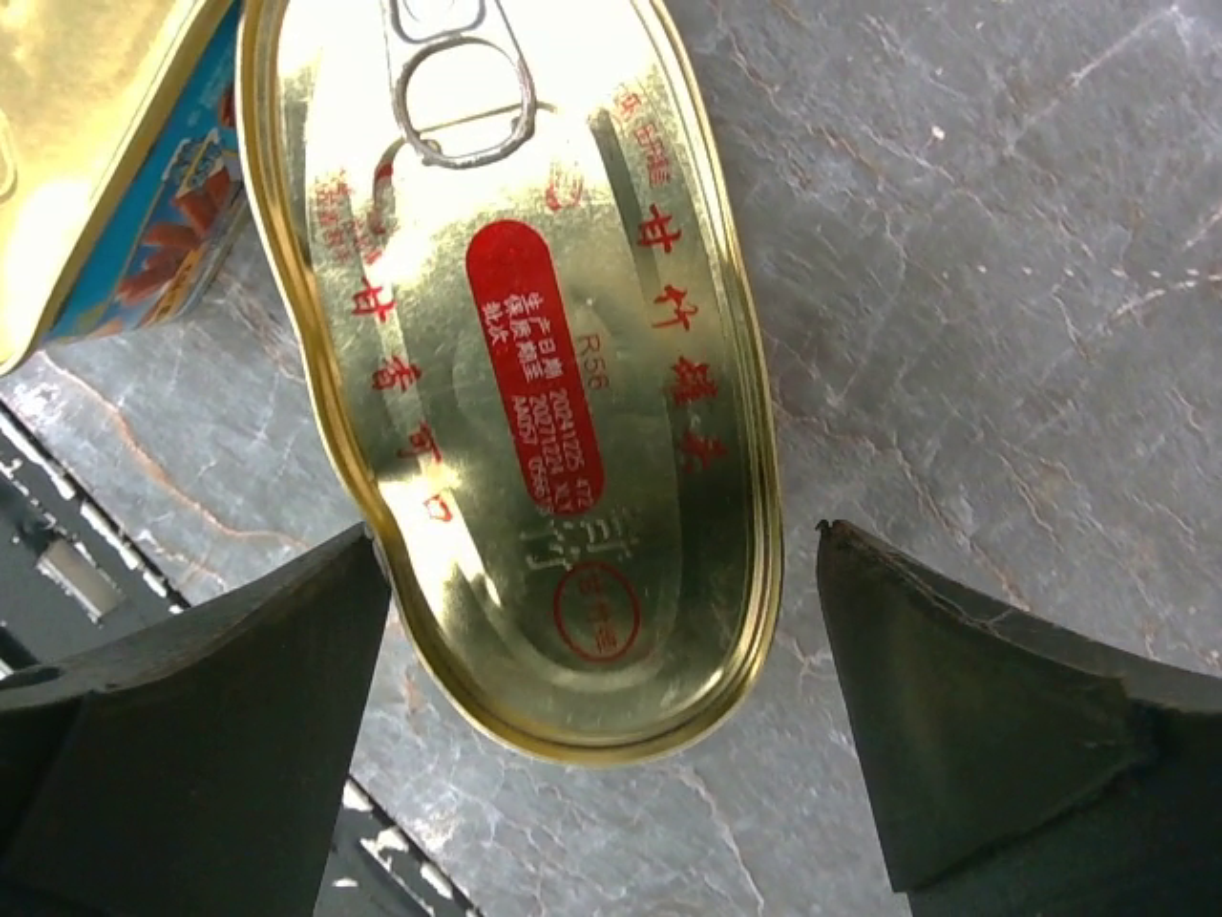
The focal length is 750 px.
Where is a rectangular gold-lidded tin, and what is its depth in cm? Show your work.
Position in the image: (493, 220)
Edges: (315, 412), (750, 305)
Size in the image = √((750 − 315)² + (412 − 305)²) = 448 px
True size ≈ 7.3 cm
Depth = focal length × true size ÷ size in the image = 750 × 7.3 ÷ 448 = 12.2 cm
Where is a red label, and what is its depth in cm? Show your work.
Position in the image: (510, 272)
Edges: (498, 221), (572, 512)
Size in the image = √((572 − 498)² + (512 − 221)²) = 300 px
True size ≈ 4.9 cm
Depth = focal length × true size ÷ size in the image = 750 × 4.9 ÷ 300 = 12.3 cm
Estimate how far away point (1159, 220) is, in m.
0.153
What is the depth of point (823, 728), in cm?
19.0
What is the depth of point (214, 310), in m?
0.158
